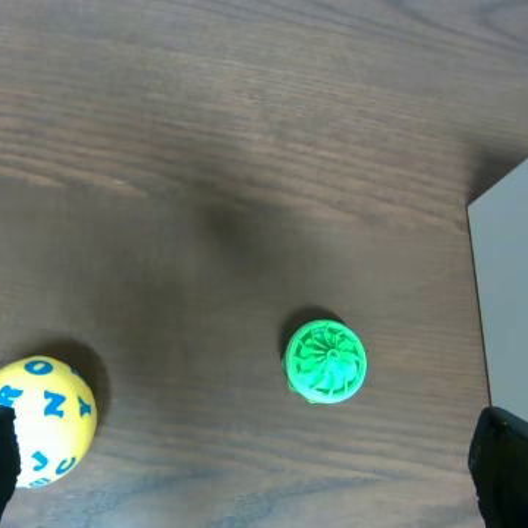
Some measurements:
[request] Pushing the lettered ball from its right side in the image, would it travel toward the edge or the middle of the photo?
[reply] The edge.
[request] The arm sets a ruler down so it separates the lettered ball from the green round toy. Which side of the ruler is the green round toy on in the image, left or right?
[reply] Right.
